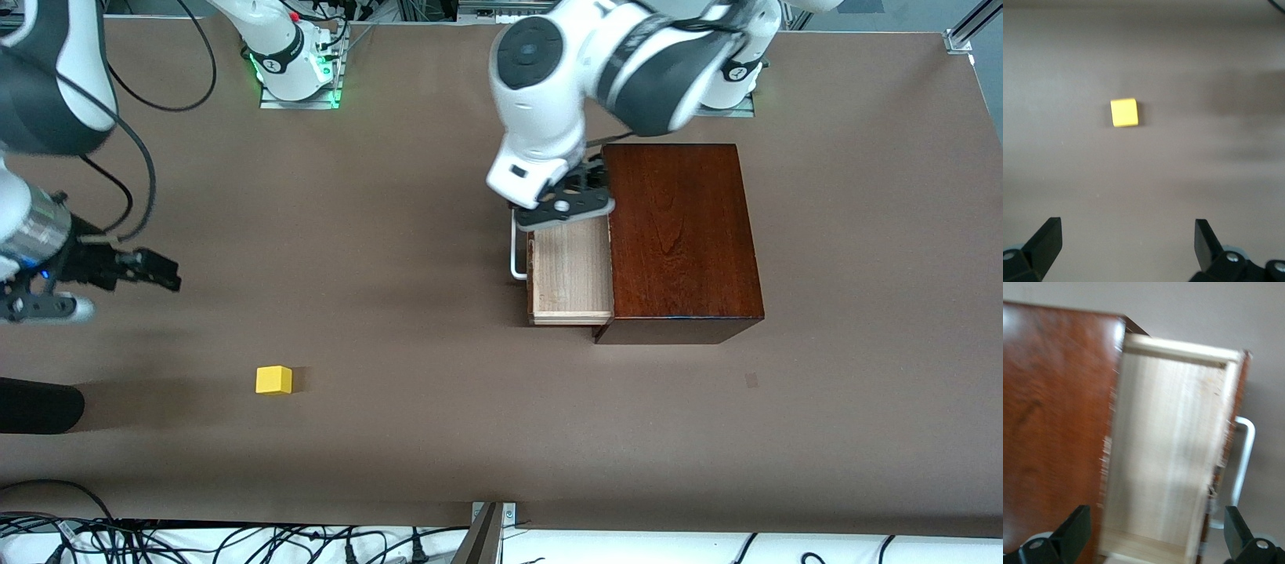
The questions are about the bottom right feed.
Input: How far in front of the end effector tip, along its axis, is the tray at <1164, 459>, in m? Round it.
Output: Close to 0.20 meters.
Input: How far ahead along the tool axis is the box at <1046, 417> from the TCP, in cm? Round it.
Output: Estimated 13 centimeters.
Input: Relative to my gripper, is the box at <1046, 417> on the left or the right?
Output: Left.
